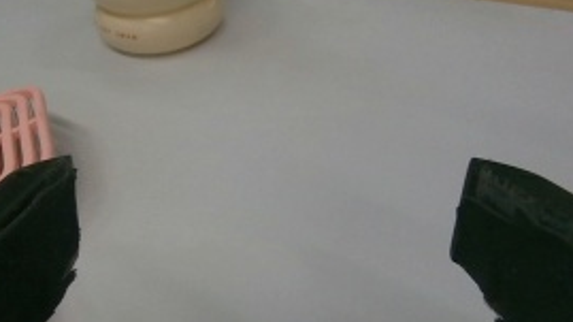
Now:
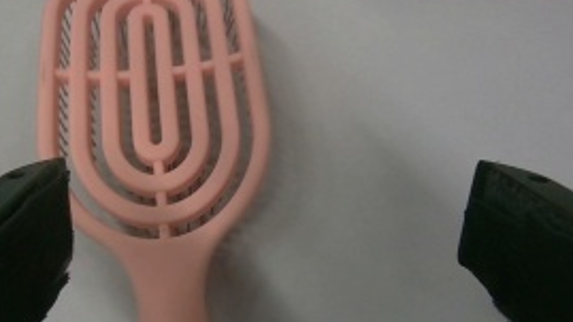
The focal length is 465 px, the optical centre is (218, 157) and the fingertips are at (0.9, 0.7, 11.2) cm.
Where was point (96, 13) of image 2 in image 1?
out of view
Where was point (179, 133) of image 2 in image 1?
out of view
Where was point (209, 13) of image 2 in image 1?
[19, 108]
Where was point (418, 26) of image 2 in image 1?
[175, 104]
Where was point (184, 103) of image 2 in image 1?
[0, 152]
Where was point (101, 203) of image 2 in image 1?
out of view
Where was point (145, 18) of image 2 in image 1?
out of view
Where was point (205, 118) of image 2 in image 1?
[13, 156]
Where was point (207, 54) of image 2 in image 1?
[16, 125]
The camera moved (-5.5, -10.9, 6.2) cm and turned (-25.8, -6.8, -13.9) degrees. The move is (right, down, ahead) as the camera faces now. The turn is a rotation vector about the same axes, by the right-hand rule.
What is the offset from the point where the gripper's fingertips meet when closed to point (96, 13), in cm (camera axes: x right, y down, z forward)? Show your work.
Match in image 1: out of view, so can't triangulate
Estimated depth ≈ 16.7 cm
Right of the camera = (x - centre x) · depth / focal length = (96 - 218) · 16.7 / 465 = -4.4 cm
Down from the camera = (y - centre y) · depth / focal length = (13 - 157) · 16.7 / 465 = -5.2 cm
From the fingertips = (right, down, depth) - fingertips = (-4.4, -5.2, 16.7) - (0.9, 0.7, 11.2) = (-5.3, -5.9, 5.5) cm
If I closed now, would that point be between the fingertips? no
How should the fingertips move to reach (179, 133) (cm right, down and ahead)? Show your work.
Match in image 1: out of view, so can't triangulate
Estimated depth ≈ 14.9 cm
Right of the camera = (x - centre x) · depth / focal length = (179 - 218) · 14.9 / 465 = -1.2 cm
Down from the camera = (y - centre y) · depth / focal length = (133 - 157) · 14.9 / 465 = -0.8 cm
From the fingertips = (right, down, depth) - fingertips = (-1.2, -0.8, 14.9) - (0.9, 0.7, 11.2) = (-2.1, -1.5, 3.7) cm
If I closed now, would that point be between the fingertips? no
